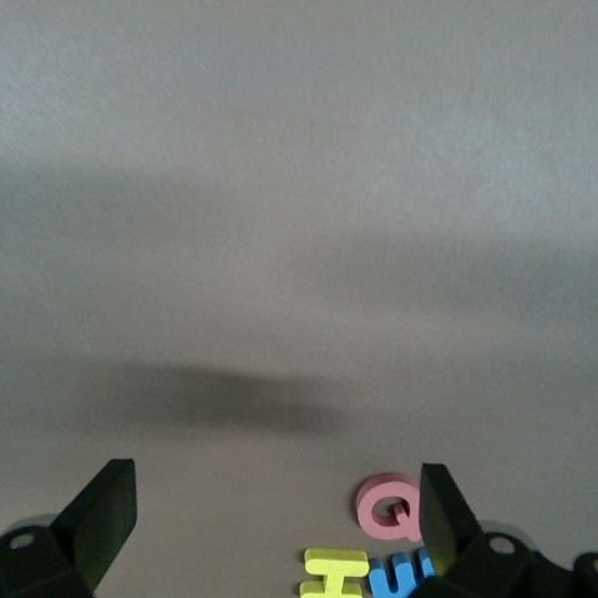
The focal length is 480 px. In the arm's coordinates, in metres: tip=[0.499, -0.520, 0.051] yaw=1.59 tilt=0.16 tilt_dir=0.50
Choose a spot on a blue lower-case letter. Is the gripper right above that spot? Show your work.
Blue lower-case letter: pixel (409, 578)
Spot straight below the gripper: (277, 410)
Error right in the image ≈ 0.063 m
Error up in the image ≈ -0.092 m
Image right, in the arm's axes = (cos(yaw), sin(yaw)) = (cos(1.59), sin(1.59)) = (-0.019, 1.000)
Image up, in the arm's axes = (-sin(yaw), cos(yaw)) = (-1.000, -0.019)
Move = error right · image right + error up · image up = 0.063 · (-0.019, 1.000) + (-0.092) · (-1.000, -0.019) = (0.091, 0.065) m
New position = tip + move = (0.499, -0.520) + (0.091, 0.065) = (0.590, -0.455) m
Distance to move = √(0.091² + 0.065²) = 0.112 m
Lined up (within 0.02 m)? 0.112 ≥ 0.02, so no
